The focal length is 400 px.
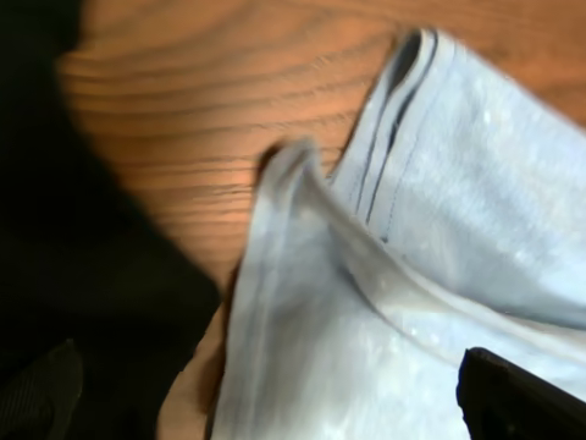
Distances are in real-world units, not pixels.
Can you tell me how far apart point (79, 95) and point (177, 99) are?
0.04 m

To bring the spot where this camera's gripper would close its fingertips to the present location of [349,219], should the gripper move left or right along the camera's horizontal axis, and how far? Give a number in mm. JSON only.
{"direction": "right", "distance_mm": 29}

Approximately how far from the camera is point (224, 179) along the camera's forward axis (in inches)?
6.22

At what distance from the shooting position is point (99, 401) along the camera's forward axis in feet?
0.48

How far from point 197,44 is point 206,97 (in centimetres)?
2.0

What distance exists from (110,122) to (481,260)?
17.2 centimetres

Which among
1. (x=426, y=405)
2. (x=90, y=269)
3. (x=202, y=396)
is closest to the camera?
(x=90, y=269)

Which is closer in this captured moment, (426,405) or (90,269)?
(90,269)

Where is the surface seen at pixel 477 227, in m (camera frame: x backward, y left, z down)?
(-0.186, -0.085, 0.004)

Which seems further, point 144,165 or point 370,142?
point 370,142

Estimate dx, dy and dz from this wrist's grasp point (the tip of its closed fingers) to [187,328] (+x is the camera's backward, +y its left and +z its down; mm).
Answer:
(-63, 37, 10)

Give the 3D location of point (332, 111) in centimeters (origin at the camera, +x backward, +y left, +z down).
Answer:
(-16.5, -1.6, -4.5)

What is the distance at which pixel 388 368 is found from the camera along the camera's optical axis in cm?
18.3

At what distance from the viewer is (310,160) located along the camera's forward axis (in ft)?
0.54

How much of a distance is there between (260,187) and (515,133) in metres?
0.12

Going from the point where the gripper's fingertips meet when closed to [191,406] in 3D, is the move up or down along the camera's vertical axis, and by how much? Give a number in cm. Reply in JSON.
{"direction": "down", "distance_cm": 4.6}

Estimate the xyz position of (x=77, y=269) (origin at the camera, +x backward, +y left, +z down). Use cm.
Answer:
(-14.0, 7.8, 1.8)

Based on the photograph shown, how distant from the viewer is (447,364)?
0.19 metres

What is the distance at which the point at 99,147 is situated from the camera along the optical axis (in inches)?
5.71

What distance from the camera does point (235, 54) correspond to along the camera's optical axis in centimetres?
15.3

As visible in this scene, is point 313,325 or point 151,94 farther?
point 313,325

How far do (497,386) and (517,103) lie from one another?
5.71 inches

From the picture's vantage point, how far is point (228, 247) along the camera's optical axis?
0.16 meters

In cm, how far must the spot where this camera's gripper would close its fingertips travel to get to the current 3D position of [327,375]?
9.1

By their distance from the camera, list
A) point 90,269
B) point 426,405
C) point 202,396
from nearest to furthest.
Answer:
point 90,269 → point 202,396 → point 426,405

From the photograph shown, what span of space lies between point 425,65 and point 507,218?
0.262 ft

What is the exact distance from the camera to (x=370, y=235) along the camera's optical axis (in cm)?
17.1
